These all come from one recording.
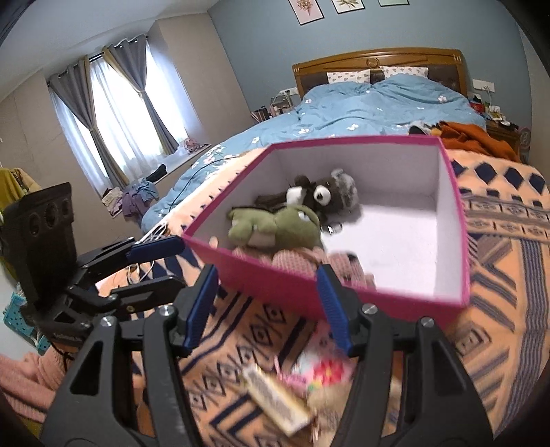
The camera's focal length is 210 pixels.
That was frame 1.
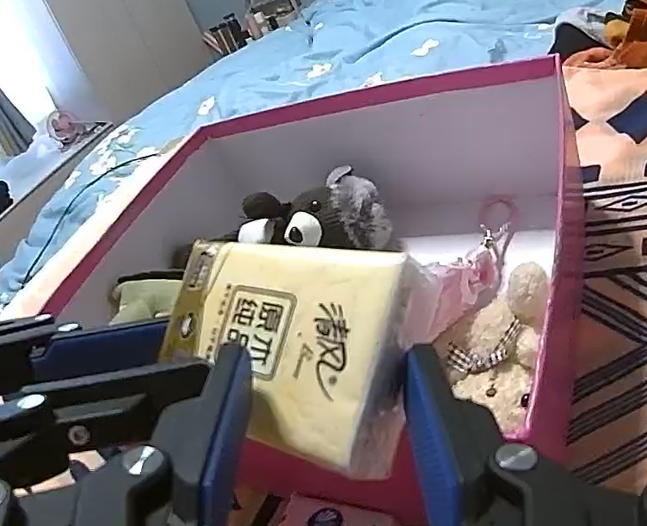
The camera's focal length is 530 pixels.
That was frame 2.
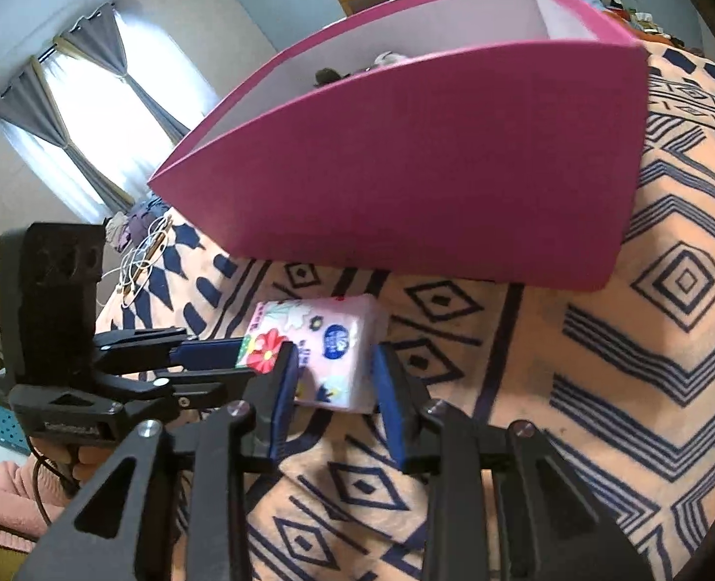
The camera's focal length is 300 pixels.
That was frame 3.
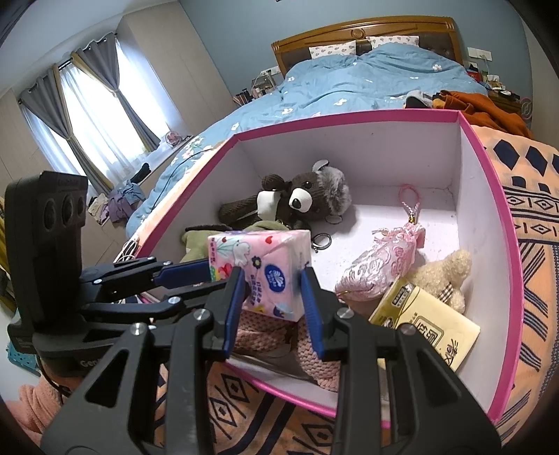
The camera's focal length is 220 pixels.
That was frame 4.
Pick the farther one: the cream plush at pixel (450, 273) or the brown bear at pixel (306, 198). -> The brown bear lies farther out.
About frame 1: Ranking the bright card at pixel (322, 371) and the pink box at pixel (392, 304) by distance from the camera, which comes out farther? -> That's the bright card.
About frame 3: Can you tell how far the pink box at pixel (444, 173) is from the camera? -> Its depth is about 8.9 centimeters.
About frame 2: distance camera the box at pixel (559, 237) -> 17.8 centimeters or so.
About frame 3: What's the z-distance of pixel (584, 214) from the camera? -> 7.6 centimeters, roughly.
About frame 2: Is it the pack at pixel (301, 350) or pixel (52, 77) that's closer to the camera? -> The pack at pixel (301, 350) is nearer the lens.
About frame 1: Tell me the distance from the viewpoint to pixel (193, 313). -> The depth is 7.7 centimeters.
